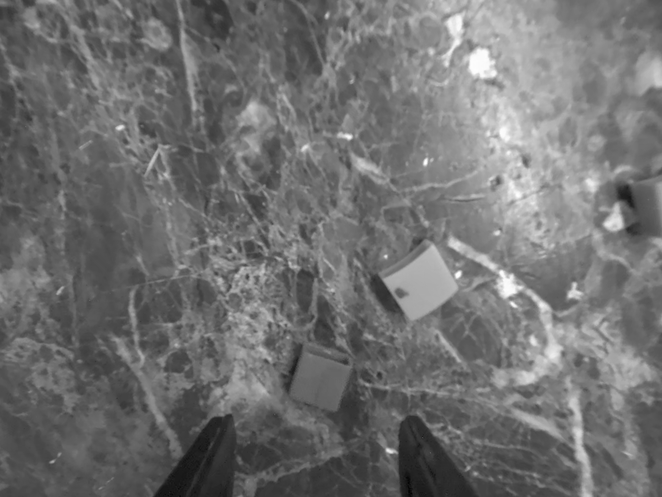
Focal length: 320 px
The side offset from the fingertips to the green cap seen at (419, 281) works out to 3.2 cm right.
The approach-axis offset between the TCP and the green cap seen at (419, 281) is 2.1 cm.
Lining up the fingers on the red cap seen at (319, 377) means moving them 0.2 cm right and 0.6 cm up.
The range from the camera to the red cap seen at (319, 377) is 10.6 cm.
